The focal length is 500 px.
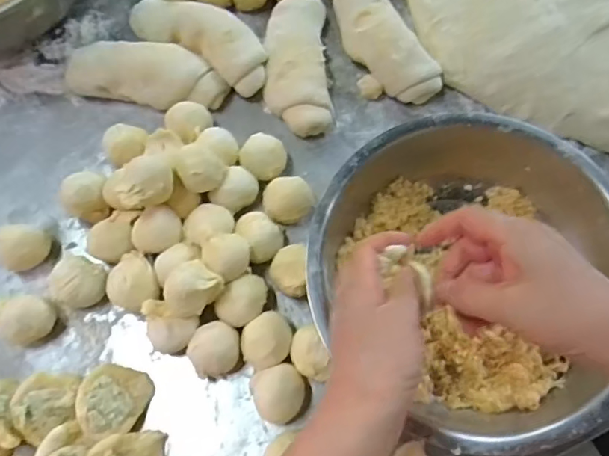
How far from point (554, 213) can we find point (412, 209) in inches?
5.37

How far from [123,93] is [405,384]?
0.43m

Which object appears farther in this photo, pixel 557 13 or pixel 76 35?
pixel 76 35

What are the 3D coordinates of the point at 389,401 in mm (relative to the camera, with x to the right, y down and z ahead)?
(46, 92, 264)

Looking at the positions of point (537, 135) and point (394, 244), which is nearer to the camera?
point (394, 244)

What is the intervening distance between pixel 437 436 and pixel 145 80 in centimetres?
43.2

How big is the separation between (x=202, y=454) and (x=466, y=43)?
0.48 m

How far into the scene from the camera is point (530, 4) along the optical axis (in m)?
0.51

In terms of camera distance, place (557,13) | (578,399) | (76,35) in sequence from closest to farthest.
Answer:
(578,399)
(557,13)
(76,35)

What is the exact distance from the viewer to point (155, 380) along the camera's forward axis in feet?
1.52

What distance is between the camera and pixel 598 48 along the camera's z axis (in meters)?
0.50

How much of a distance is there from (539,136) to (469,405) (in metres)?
0.25

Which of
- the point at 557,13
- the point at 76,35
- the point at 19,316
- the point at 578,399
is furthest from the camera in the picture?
the point at 76,35

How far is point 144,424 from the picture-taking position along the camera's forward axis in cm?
44.9

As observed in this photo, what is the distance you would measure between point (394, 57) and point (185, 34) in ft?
0.74

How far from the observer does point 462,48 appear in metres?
0.52

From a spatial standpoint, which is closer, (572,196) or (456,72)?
(572,196)

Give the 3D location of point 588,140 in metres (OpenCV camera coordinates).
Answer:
(0.305, -0.094, 0.516)

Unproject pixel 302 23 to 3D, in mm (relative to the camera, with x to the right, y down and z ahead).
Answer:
(-2, -218, 529)

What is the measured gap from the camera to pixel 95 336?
0.48 meters

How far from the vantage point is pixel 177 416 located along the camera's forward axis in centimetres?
46.8

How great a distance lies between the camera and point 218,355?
1.426ft

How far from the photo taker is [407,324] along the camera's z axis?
30.0cm
